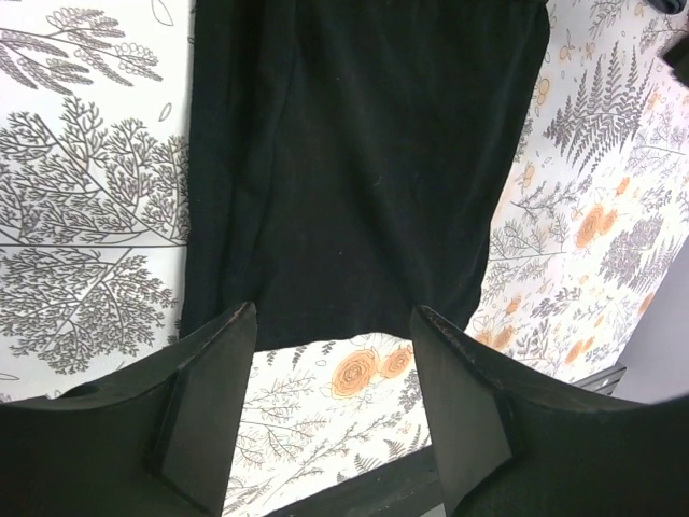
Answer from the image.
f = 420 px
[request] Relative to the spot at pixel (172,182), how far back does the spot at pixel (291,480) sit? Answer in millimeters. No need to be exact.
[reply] Roughly 135 millimeters
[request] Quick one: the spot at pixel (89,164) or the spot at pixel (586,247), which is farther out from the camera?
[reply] The spot at pixel (586,247)
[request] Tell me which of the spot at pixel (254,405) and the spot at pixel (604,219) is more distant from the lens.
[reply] The spot at pixel (604,219)
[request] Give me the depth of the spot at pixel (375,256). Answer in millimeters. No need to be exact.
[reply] Roughly 241 millimeters
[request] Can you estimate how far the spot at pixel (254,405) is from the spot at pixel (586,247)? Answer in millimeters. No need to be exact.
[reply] Roughly 368 millimeters
